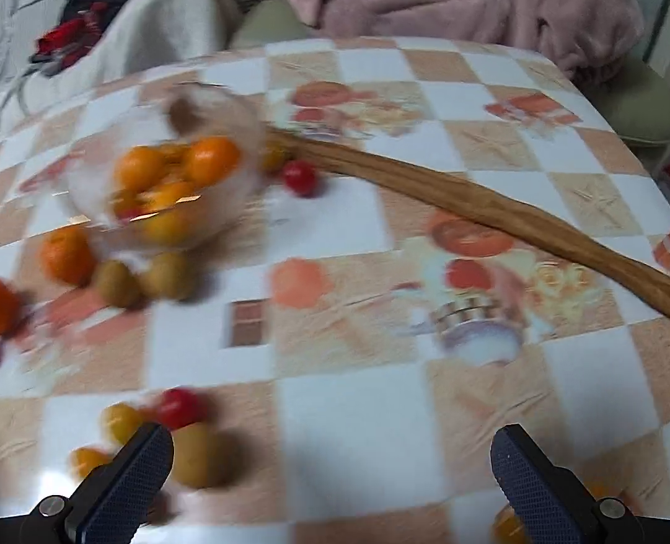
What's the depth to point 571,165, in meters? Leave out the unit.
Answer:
0.252
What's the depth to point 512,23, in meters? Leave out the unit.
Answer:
0.431
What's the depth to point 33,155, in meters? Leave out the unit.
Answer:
0.293
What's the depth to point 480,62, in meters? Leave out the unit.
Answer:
0.338
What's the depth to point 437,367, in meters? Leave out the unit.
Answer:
0.166
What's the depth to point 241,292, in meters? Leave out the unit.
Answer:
0.192
